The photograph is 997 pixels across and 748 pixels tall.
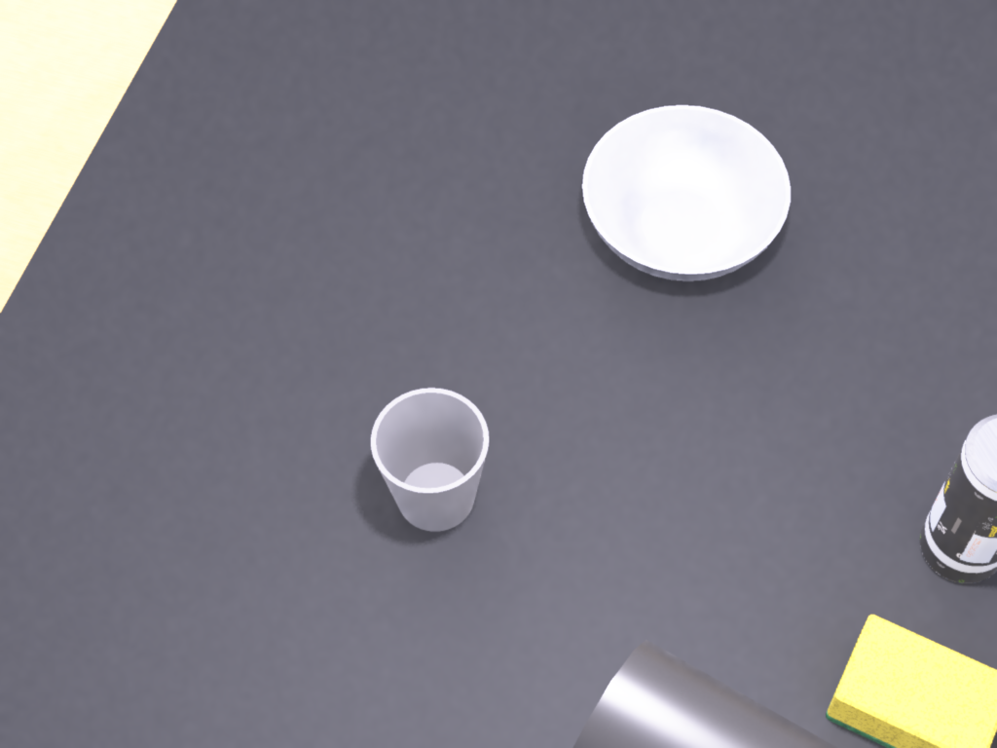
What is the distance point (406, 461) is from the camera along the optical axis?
1066 millimetres

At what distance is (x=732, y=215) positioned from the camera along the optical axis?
1.175 m

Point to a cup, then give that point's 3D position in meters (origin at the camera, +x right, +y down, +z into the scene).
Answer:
(431, 456), at (-0.043, 0.054, 1.076)

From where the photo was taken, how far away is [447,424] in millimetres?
1046

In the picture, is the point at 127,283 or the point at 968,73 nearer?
the point at 127,283

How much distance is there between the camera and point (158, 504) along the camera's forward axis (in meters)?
1.074

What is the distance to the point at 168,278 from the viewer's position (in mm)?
1162

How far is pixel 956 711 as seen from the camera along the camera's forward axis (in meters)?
0.956

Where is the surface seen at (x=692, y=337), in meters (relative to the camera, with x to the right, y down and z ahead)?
(0.133, -0.025, 1.131)

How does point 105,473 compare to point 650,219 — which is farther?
point 650,219

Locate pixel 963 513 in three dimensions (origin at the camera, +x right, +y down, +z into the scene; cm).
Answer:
(27.2, 8.2, 96.7)

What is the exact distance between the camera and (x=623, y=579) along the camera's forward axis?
1.044 m

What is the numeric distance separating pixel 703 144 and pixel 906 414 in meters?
0.244

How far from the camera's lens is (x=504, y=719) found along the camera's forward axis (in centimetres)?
100.0

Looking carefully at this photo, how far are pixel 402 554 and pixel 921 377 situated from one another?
369 millimetres

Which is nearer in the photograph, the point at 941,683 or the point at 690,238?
the point at 941,683

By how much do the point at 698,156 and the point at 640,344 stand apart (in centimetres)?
15.6

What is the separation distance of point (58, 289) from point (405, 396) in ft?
0.970
